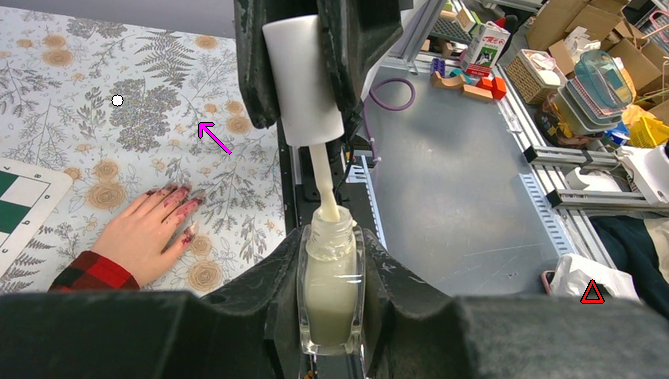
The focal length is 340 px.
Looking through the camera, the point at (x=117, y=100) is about 540 mm away.
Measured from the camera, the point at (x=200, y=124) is 559 mm away.
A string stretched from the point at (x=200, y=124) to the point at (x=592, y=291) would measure 662 mm.
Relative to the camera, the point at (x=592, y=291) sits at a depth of 506 mm.
